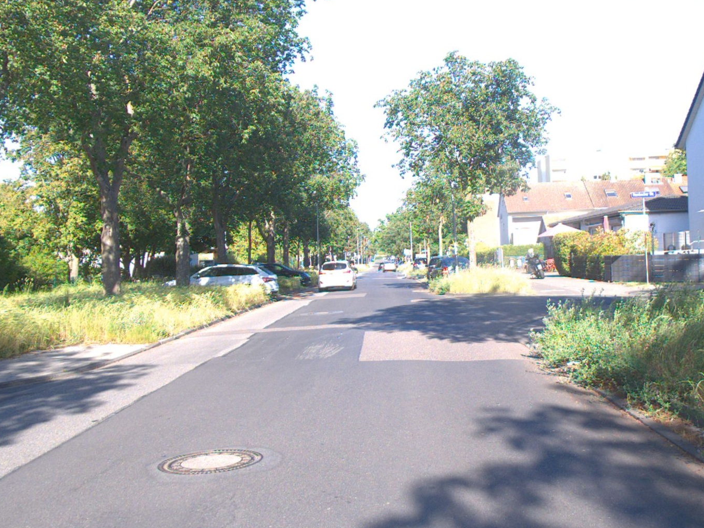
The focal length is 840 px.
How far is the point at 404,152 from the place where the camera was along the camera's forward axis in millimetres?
35542

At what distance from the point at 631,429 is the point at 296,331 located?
11.7 meters

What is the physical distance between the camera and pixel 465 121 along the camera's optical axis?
32.6 m

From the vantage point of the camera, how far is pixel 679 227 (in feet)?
160

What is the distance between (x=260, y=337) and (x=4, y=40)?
23.5ft

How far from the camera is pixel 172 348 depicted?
16408 mm

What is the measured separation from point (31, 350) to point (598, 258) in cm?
2672

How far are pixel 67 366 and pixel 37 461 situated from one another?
7.15m

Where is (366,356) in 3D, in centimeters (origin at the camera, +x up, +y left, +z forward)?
(-137, -22, 1310)

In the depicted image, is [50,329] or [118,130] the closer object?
[50,329]

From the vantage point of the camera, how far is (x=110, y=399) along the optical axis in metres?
10.1

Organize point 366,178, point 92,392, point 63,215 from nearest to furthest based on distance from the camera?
point 92,392 → point 63,215 → point 366,178

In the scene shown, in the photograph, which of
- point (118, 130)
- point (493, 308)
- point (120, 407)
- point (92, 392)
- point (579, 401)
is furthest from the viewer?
point (118, 130)

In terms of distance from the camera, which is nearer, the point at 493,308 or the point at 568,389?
the point at 568,389

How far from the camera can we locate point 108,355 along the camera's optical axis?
15.5m

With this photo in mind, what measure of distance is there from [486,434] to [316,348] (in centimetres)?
758

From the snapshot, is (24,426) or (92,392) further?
(92,392)

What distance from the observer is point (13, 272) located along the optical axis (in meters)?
38.3

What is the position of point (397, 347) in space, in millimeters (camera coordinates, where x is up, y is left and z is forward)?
(-1350, -783, 14320)

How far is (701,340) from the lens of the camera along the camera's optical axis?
786 cm

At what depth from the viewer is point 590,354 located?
401 inches

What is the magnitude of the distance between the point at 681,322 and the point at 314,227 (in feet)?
216

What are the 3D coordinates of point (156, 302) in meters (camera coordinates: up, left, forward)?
(-0.96, 5.07, 22.26)
